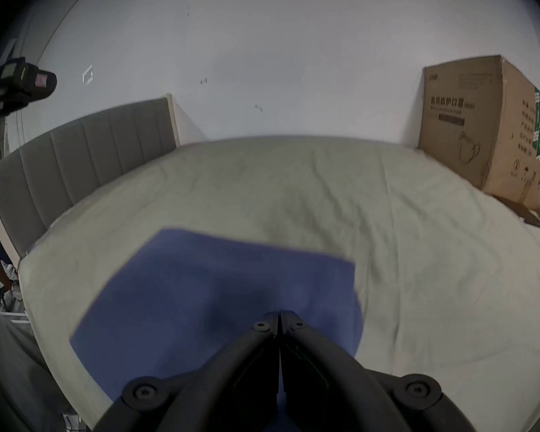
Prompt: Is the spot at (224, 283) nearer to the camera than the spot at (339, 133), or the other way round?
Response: the spot at (224, 283)

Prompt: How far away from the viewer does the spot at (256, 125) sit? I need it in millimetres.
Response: 1021 millimeters

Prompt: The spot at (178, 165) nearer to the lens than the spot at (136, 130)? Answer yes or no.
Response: yes

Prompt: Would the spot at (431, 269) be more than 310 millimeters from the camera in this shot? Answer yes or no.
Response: no

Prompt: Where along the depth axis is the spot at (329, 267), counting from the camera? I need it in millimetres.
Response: 185 millimeters

